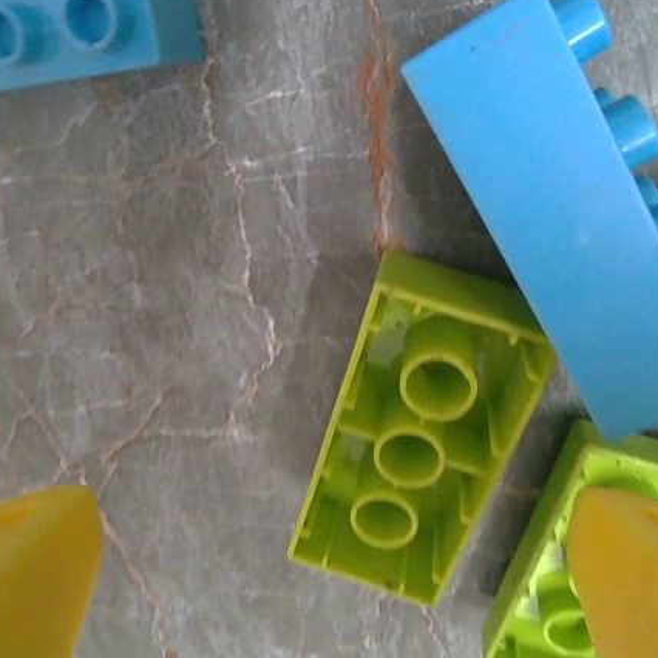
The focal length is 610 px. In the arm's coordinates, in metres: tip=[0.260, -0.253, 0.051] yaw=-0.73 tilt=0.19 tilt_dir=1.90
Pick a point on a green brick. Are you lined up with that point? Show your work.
Green brick: at (425, 450)
Going straight down, the gripper lands at: (352, 432)
Gap right in the picture ≈ 0.014 m
Gap up in the picture ≈ -0.005 m
Picture right, in the arm's axes = (cos(yaw), sin(yaw)) = (cos(-0.73), sin(-0.73)) = (0.745, -0.667)
Picture up, in the arm's axes = (-sin(yaw), cos(yaw)) = (0.667, 0.745)
Move = gap right × picture right + gap up × picture up = 0.014 × (0.745, -0.667) + (-0.005) × (0.667, 0.745) = (0.007, -0.013) m
Goal = tip + move = (0.260, -0.253) + (0.007, -0.013) = (0.267, -0.266) m
Distance to move = √(0.007² + (-0.013)²) = 0.015 m
Lined up (within 0.02 m)? 0.015 < 0.02, so yes
